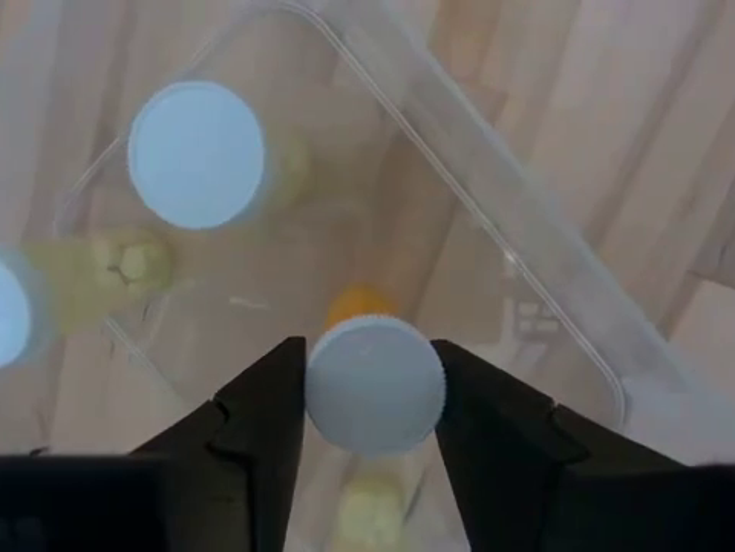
- Tell me the distance between the camera and the spot at [325, 290].
- approx. 15.6 centimetres
- From the camera, how far is the spot at [176, 108]?
- approx. 8.4 centimetres
- How far apart are the spot at [176, 108] and the spot at [140, 315] in real space, point to point?
- approx. 10.0 centimetres
